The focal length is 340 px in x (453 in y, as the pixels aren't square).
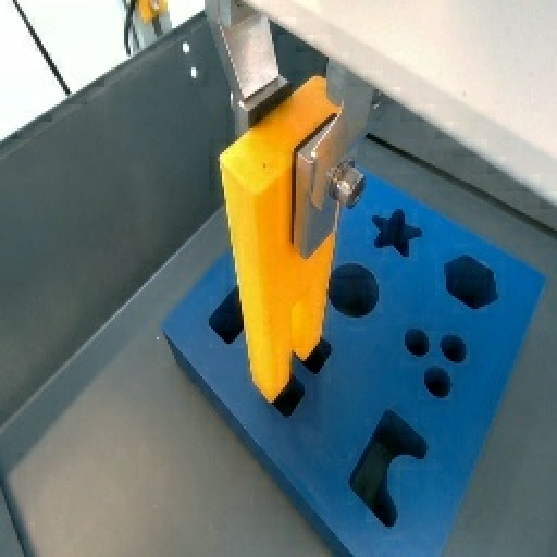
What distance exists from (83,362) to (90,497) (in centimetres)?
10.1

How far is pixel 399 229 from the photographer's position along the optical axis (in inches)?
13.00

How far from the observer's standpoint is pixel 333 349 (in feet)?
0.858

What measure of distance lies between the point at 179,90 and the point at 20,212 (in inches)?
6.70

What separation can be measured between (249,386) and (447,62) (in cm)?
21.7

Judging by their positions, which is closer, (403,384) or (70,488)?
(403,384)

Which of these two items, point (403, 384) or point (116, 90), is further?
point (116, 90)

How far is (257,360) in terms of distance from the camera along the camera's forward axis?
0.674 feet

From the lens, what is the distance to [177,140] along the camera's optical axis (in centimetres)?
36.2

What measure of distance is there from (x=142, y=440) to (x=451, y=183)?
0.399m

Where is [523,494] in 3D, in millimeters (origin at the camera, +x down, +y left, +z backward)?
(120, -186, -249)

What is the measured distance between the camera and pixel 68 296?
1.051 feet

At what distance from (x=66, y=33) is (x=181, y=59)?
0.239m

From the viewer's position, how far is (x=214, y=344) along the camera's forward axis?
0.892 ft

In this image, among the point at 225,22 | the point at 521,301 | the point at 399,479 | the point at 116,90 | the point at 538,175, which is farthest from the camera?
the point at 116,90

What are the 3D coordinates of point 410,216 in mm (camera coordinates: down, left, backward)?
(-44, -131, -320)

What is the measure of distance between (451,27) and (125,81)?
0.321 metres

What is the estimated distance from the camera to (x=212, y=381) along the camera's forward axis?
0.843 ft

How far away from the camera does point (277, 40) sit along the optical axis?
41.8 cm

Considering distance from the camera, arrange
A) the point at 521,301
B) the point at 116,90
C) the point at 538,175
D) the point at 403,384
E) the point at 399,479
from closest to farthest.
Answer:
the point at 538,175 < the point at 399,479 < the point at 403,384 < the point at 521,301 < the point at 116,90

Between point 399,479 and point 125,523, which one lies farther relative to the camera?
point 125,523

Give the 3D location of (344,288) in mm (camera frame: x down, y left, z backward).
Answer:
(7, -68, -319)

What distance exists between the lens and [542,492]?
0.815 feet
